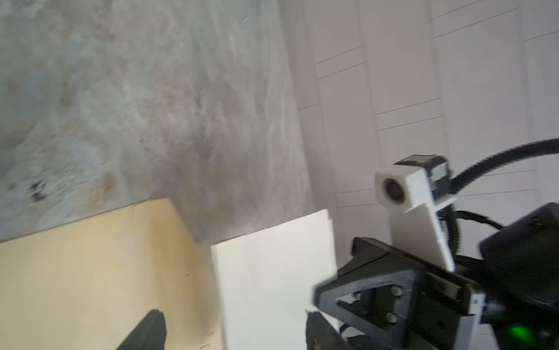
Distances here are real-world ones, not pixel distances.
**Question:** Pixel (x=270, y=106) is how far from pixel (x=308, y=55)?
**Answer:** 29.4 centimeters

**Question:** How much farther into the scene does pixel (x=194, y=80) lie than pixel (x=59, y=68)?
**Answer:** 13.5 centimeters

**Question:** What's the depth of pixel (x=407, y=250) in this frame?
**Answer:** 24.8 centimeters

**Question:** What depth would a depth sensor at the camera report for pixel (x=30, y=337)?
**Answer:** 11.4 centimeters

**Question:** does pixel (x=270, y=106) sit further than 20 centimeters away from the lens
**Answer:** yes

